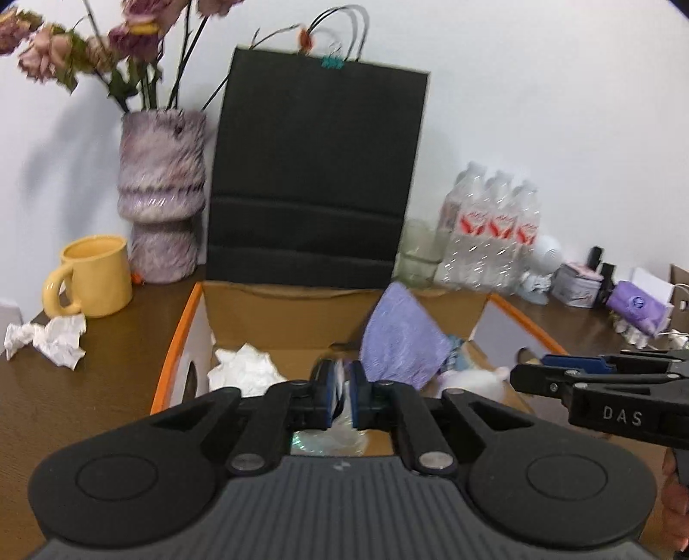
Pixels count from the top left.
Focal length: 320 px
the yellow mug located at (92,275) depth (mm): 286
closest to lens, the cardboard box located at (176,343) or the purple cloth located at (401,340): cardboard box
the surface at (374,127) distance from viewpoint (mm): 362
